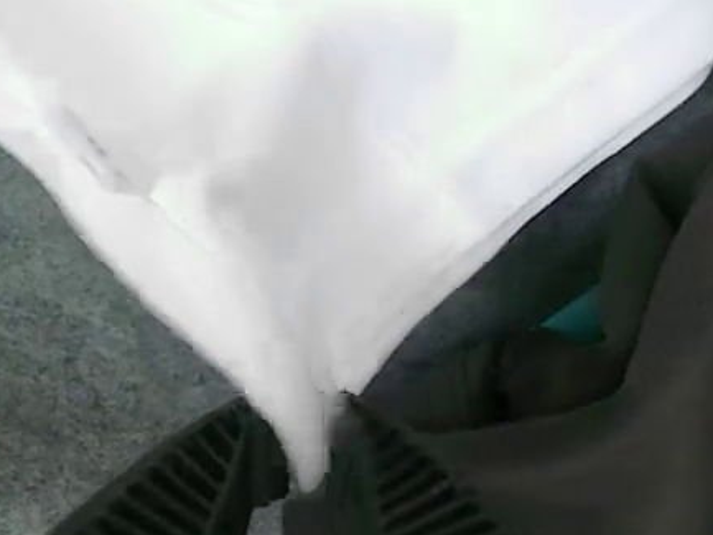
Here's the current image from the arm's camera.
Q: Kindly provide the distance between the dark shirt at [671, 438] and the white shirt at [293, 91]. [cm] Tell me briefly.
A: Roughly 10.5 cm.
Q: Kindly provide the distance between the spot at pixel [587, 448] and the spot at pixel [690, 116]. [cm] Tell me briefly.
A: Roughly 8.5 cm.
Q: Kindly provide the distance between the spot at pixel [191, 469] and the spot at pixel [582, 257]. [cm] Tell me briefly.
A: Roughly 12.5 cm.
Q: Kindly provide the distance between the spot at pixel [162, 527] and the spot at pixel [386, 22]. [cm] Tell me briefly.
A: Roughly 10.8 cm.
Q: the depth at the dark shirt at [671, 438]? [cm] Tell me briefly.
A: 15.3 cm from the camera.
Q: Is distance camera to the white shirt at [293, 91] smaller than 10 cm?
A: No
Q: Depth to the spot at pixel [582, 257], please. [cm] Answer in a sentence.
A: That's 19.3 cm.
